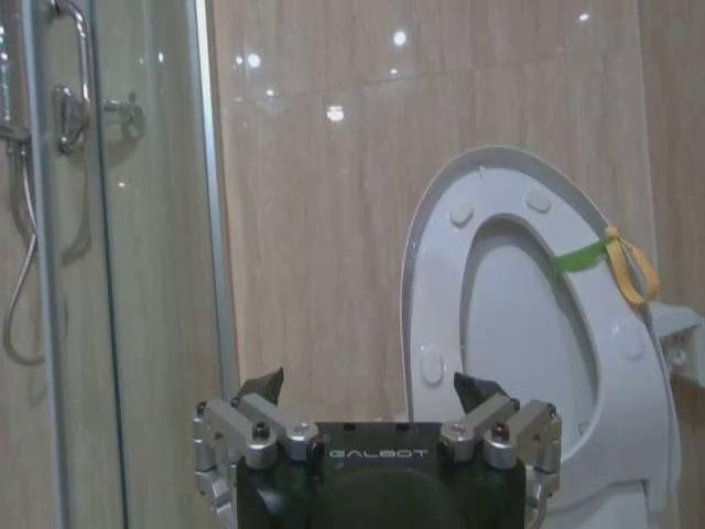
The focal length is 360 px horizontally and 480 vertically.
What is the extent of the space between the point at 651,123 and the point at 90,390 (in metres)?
1.162

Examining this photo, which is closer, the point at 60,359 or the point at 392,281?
the point at 60,359

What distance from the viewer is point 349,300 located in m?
0.858

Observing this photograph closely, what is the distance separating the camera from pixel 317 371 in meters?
0.852

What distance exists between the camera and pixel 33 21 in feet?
1.404

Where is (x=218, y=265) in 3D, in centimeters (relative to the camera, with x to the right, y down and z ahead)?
(-32.5, -1.4, 83.7)

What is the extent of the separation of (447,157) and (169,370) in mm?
688

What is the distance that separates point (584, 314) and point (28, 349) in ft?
3.904

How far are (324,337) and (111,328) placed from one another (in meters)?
0.447

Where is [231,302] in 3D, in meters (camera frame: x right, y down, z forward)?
(-0.303, 0.053, 0.863)

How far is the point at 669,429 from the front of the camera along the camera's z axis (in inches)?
19.39

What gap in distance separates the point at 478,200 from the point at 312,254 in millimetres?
413

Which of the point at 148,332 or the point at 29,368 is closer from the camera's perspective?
the point at 148,332

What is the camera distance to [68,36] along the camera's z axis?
46.8 centimetres

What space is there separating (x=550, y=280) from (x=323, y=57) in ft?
2.082

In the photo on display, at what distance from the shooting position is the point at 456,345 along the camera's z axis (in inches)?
21.14

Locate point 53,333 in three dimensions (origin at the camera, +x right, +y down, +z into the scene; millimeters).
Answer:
(-370, 55, 433)

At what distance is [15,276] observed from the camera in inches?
34.46

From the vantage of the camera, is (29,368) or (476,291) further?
(29,368)

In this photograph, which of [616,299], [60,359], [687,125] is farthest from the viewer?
[687,125]

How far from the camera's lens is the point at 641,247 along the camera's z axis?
0.837m

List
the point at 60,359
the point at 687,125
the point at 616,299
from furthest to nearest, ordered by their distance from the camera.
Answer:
the point at 687,125
the point at 616,299
the point at 60,359

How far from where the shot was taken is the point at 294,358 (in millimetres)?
856
